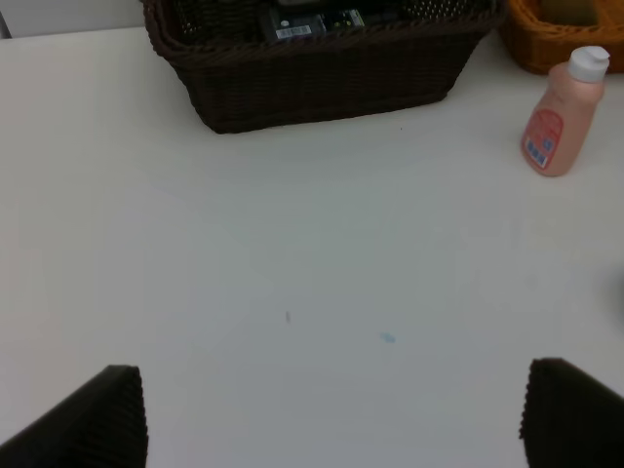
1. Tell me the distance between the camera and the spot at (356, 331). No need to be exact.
17 inches.
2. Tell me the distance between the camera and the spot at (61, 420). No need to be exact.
4 inches.
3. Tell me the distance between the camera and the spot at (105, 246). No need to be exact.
18 inches.
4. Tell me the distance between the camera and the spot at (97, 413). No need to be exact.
4 inches.
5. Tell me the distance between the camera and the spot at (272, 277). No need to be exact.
18 inches.
